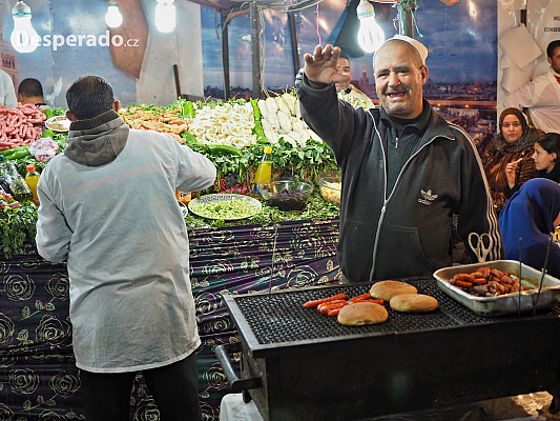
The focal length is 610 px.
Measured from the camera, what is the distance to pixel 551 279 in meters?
1.94

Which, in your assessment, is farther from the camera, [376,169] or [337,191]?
[337,191]

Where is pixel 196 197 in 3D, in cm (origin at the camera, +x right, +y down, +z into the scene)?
(-63, -10, 463)

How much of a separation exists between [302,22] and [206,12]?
3.65 feet

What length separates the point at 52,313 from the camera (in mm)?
3810

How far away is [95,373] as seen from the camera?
9.12 feet

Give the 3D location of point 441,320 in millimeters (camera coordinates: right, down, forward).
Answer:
(487, 331, 1835)

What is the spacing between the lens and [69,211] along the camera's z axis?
8.80ft

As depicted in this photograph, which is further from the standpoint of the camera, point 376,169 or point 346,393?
point 376,169

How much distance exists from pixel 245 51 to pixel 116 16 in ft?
5.53

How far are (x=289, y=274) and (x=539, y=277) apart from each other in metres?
2.41

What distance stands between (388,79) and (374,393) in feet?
4.48

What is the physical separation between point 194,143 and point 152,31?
240 centimetres

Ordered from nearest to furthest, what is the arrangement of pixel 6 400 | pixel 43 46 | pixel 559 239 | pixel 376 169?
pixel 376 169 < pixel 6 400 < pixel 559 239 < pixel 43 46

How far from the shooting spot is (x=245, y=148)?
484cm

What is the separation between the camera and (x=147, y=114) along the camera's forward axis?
5370mm

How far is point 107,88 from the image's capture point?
265 centimetres

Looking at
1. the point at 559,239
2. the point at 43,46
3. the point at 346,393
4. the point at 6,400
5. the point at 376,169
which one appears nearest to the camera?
the point at 346,393

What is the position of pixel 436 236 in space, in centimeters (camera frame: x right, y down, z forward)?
(65, 11, 253)

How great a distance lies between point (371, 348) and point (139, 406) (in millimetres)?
2536

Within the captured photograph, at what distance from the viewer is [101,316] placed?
8.94 ft

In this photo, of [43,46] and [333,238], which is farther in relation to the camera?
[43,46]

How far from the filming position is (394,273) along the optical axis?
255 cm
